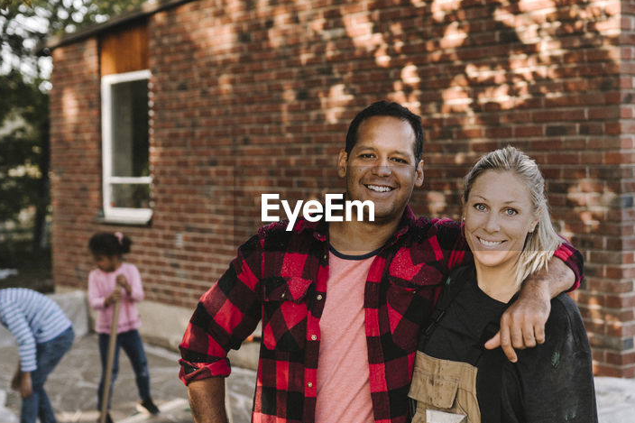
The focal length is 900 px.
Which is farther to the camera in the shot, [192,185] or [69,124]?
[69,124]

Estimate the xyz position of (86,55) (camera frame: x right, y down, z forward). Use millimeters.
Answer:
(-2950, -2005, 11861)

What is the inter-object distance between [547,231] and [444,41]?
17.1ft

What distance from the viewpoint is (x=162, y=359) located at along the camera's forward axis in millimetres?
9981

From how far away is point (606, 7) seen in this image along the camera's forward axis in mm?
6002

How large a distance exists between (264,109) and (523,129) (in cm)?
337

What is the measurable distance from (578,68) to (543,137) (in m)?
0.57

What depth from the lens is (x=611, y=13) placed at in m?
5.97

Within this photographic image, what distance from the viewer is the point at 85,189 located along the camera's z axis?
1194 cm

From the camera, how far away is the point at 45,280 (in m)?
17.9

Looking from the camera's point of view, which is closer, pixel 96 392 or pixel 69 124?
pixel 96 392

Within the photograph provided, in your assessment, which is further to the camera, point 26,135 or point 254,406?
point 26,135

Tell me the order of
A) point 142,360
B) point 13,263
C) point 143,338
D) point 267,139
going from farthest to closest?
1. point 13,263
2. point 143,338
3. point 267,139
4. point 142,360

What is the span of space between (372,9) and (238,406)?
142 inches

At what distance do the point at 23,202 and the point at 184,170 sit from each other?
12593 mm

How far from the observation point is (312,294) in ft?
7.75

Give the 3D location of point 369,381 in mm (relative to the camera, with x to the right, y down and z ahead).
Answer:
(135, 439, 2320)

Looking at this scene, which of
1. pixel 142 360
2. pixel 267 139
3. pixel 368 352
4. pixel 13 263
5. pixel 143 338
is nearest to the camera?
pixel 368 352

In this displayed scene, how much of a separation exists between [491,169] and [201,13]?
8266mm

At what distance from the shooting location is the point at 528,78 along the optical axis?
258 inches

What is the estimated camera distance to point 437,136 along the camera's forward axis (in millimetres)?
7330

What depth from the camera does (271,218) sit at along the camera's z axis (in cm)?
835

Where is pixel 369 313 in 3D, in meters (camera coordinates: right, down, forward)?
(0.14, 0.26, 2.32)
